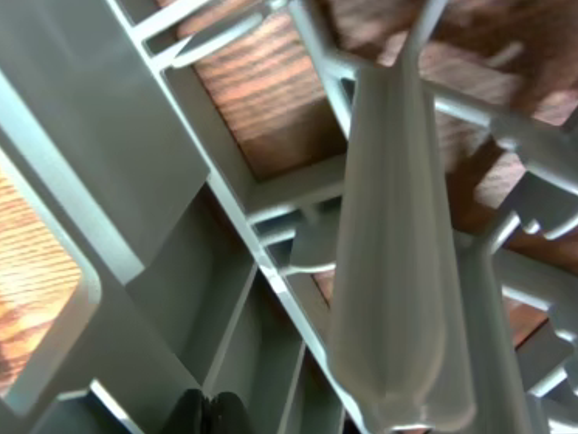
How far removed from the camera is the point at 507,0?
110 millimetres

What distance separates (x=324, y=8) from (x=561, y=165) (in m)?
0.058

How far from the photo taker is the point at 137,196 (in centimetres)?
9.5

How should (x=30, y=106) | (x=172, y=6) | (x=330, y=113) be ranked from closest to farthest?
(x=30, y=106), (x=172, y=6), (x=330, y=113)

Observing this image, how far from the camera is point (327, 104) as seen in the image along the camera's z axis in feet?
0.415

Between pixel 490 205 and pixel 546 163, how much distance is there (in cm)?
3.1

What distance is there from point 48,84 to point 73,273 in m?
0.115

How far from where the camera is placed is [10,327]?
0.206 metres

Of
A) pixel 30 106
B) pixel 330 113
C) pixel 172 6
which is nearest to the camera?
pixel 30 106

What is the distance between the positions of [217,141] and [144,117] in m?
0.027

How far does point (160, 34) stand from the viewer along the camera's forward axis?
109 mm

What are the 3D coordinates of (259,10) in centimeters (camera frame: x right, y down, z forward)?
(-0.7, -4.4, 10.9)

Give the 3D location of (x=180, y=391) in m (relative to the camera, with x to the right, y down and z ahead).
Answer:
(-0.021, 0.034, 0.094)

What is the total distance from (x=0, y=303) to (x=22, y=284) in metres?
0.020

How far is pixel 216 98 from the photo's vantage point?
129 mm

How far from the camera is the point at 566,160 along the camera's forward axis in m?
0.107

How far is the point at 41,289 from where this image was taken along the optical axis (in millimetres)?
187

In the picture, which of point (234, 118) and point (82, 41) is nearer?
point (82, 41)

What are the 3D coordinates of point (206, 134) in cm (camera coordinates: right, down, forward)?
(-2.0, -2.0, 12.2)

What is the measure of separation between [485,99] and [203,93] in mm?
65

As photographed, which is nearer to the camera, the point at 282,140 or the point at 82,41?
the point at 82,41

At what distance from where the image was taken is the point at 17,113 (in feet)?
0.251

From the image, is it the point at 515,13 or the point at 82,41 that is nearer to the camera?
the point at 82,41
